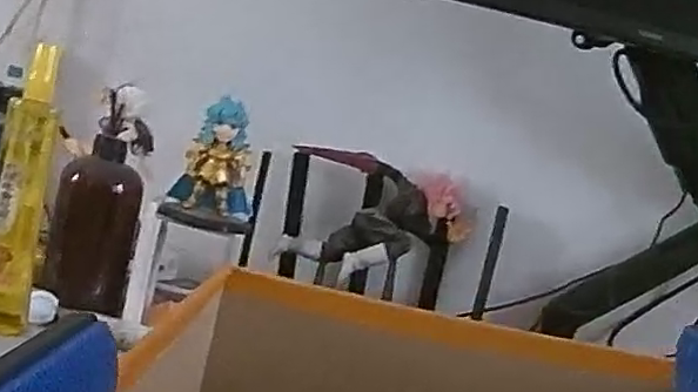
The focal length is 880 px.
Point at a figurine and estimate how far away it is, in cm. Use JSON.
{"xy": [213, 177], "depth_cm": 67.6}
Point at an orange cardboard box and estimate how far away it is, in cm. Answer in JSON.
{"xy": [264, 384], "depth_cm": 44.8}
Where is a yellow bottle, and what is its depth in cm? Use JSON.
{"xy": [17, 209], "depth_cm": 55.4}
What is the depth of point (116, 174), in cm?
65.0
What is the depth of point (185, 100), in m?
0.923
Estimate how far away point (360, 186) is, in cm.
91.3
